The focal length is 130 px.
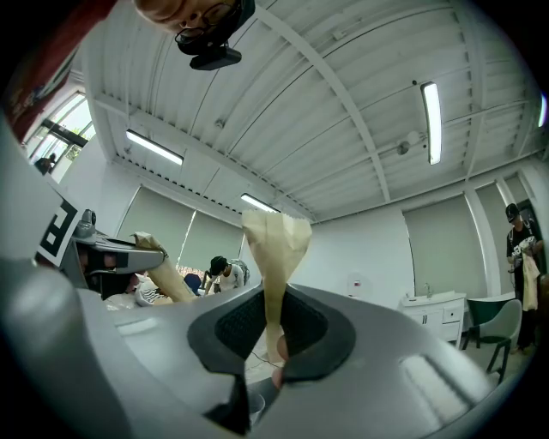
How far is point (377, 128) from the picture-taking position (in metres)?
1.179

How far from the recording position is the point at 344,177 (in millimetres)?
2096

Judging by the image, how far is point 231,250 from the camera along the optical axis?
393.6 cm

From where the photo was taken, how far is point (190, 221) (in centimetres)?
330.9

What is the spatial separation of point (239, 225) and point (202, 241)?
1.285 metres

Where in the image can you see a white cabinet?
(432, 313)

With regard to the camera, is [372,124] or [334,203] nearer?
[372,124]

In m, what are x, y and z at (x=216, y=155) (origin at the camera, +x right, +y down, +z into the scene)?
(-0.947, -1.050, 1.895)

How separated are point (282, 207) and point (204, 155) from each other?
87.68 inches

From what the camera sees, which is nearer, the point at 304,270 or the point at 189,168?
the point at 189,168

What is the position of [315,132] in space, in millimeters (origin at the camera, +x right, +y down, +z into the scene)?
(534, -1143, 1468)

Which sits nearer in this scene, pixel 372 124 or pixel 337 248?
pixel 372 124

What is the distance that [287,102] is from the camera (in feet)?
3.828

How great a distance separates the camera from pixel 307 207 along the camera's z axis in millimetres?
3249

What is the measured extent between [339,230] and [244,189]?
2.466m

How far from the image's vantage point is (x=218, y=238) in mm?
3748

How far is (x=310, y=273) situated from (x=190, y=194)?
12.609 ft

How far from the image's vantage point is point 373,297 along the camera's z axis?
1.894 metres
